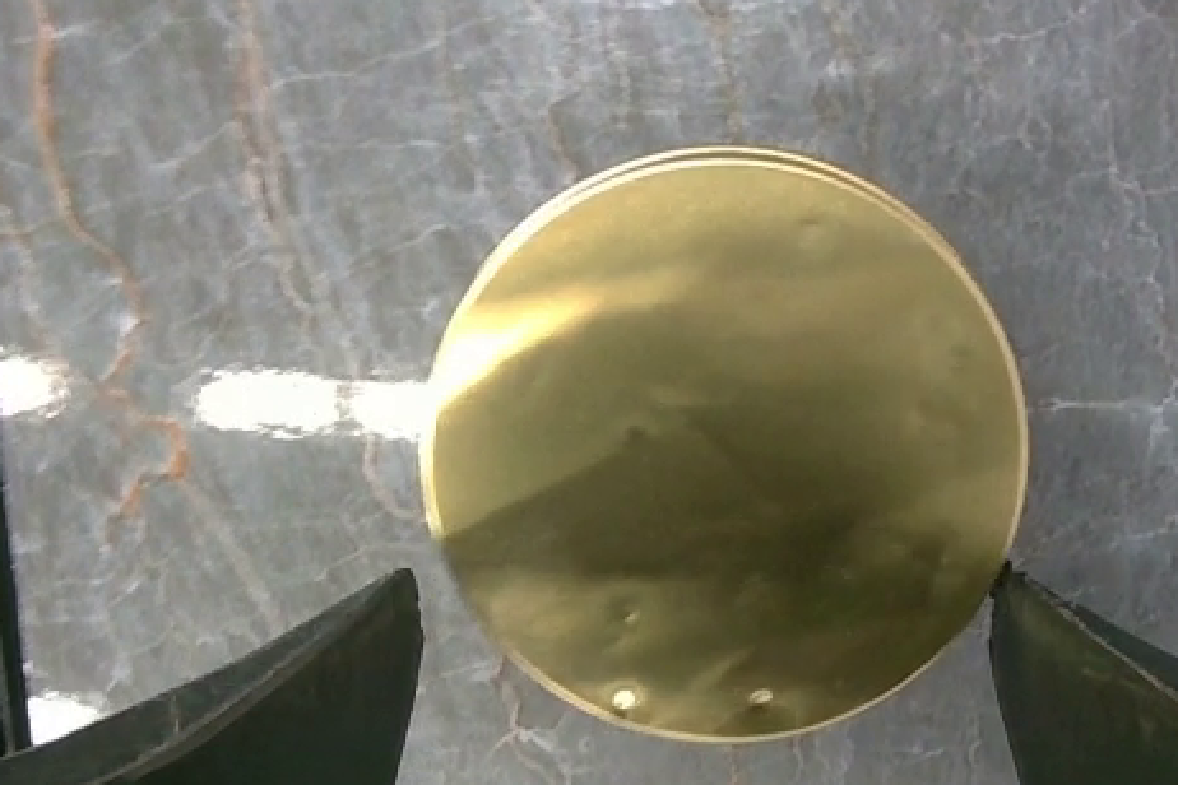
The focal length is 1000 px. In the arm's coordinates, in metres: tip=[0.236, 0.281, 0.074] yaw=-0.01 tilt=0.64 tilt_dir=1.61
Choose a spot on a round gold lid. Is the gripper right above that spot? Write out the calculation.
Round gold lid: at (725, 452)
Going straight down, the gripper lands at: (704, 608)
Error right in the image ≈ 0.004 m
Error up in the image ≈ 0.025 m
Image right, in the arm's axes = (cos(yaw), sin(yaw)) = (cos(-0.01), sin(-0.01)) = (1.000, -0.010)
Image up, in the arm's axes = (-sin(yaw), cos(yaw)) = (0.010, 1.000)
Move = error right × image right + error up × image up = 0.004 × (1.000, -0.010) + 0.025 × (0.010, 1.000) = (0.004, 0.025) m
Target = tip + move = (0.236, 0.281) + (0.004, 0.025) = (0.240, 0.306) m
Length of the move = √(0.004² + 0.025²) = 0.025 m
Lined up (within 0.02 m)? 0.025 ≥ 0.02, so no
